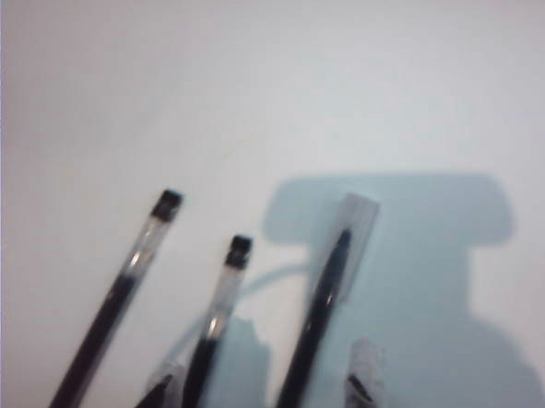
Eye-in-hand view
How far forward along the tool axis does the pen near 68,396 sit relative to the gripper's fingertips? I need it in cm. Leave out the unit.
3.5
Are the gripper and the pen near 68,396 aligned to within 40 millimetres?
no
